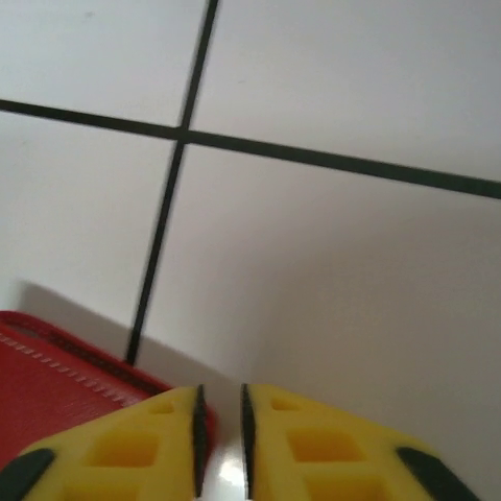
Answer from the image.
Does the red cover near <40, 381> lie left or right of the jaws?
left
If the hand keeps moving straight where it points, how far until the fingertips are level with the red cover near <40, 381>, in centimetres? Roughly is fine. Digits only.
2
